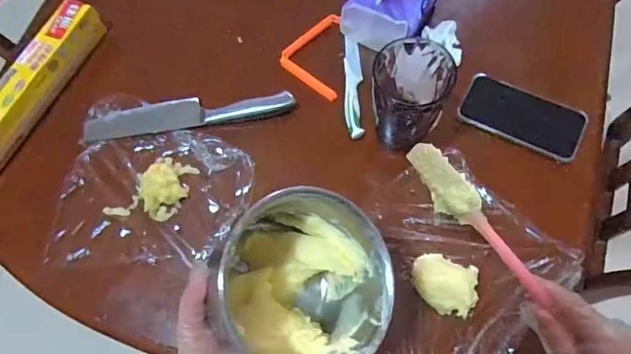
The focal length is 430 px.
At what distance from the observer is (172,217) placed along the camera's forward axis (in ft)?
1.781

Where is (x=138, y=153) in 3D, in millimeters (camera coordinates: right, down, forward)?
(-237, -31, 575)

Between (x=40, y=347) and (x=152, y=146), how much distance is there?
1.269 metres

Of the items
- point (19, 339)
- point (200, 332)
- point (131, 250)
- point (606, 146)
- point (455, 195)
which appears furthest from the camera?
point (19, 339)

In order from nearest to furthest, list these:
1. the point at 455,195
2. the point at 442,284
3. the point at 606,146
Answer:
the point at 455,195, the point at 442,284, the point at 606,146

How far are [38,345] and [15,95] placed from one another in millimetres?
1207

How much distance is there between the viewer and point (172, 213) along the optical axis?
21.39 inches

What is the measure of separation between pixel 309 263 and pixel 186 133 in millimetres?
300

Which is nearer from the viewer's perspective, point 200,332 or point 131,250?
point 200,332

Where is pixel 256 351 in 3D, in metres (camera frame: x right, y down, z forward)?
(-0.043, 0.127, 0.313)

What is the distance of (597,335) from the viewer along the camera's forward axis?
1.105 feet

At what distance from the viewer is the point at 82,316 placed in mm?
497

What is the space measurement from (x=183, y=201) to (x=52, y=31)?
1.017 ft

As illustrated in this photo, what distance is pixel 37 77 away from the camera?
0.576 m

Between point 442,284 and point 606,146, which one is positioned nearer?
point 442,284

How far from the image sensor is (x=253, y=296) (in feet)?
1.148

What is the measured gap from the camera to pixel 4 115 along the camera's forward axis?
565mm

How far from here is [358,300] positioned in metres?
0.358

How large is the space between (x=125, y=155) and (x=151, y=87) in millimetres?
139

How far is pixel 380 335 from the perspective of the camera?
31.9 cm

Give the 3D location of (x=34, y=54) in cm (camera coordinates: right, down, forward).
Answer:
(-38.7, -16.9, 59.1)

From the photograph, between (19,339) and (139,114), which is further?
(19,339)

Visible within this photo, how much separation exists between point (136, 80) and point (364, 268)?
48.4 cm
